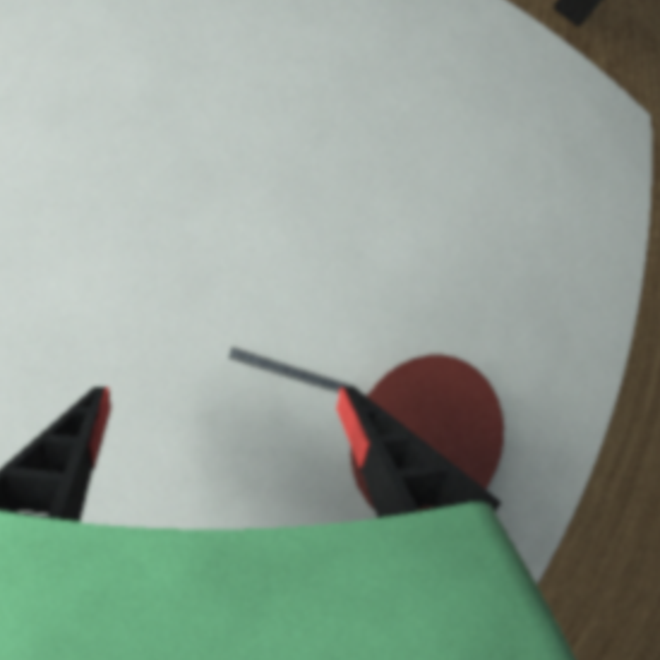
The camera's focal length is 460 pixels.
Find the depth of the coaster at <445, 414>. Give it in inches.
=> Around 11 inches.
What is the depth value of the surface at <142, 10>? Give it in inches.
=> Around 10 inches.
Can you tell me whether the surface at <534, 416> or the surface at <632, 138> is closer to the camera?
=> The surface at <534, 416>.
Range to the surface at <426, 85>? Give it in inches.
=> Around 12 inches.
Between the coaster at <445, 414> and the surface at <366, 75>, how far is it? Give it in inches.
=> Around 9 inches.
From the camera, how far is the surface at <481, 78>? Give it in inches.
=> Around 13 inches.
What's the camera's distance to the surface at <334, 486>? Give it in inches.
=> Around 10 inches.
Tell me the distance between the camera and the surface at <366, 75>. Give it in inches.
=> Around 11 inches.
